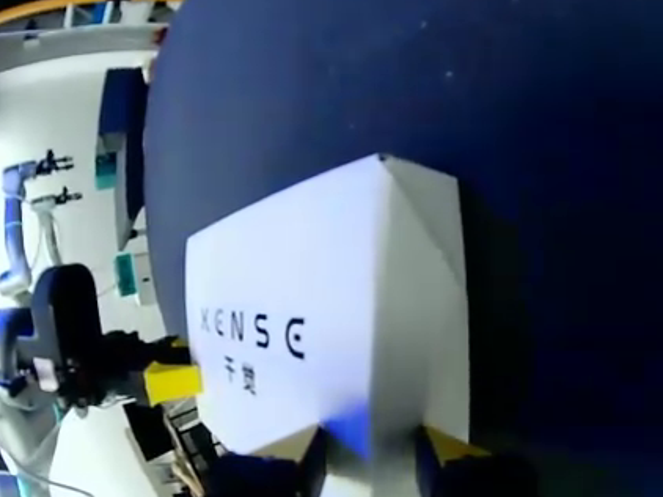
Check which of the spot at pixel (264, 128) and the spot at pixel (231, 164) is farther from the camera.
the spot at pixel (231, 164)
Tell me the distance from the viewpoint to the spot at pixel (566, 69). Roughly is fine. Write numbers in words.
eight centimetres
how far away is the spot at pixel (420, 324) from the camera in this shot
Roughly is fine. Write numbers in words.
nine centimetres
